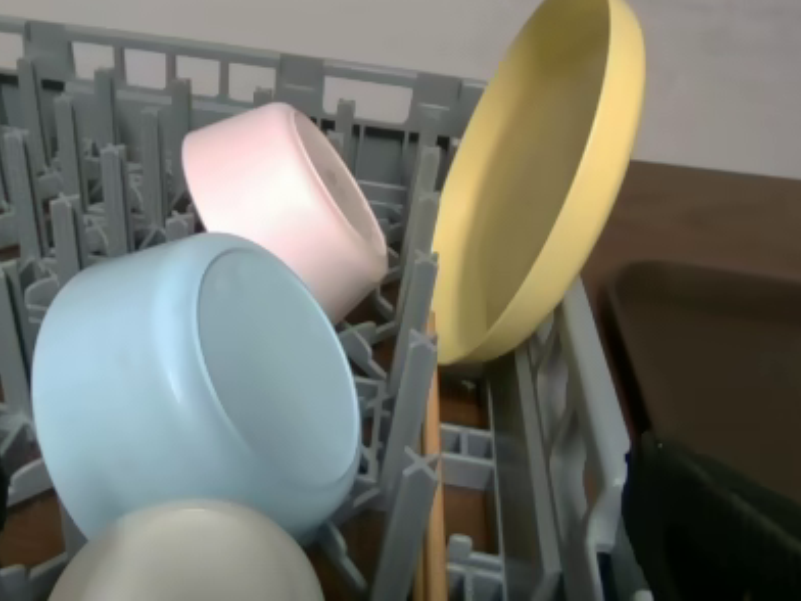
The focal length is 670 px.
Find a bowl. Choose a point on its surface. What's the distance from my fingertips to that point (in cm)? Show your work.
Where the fingertips would meet: at (300, 469), depth ≈ 9.5 cm
Bowl: at (195, 389), depth ≈ 17.9 cm
Ahead = object depth - fingertip depth = 17.9 - 9.5 = 8.4 cm
Right of the fingertips ≈ -2.9 cm
Down from the fingertips ≈ 0.8 cm
Distance = √(ahead² + right² + down²) = √(8.4² + (-2.9)² + 0.8²) = 8.9 cm
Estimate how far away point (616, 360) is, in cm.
37.1
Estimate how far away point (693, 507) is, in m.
0.079
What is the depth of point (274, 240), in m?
0.271
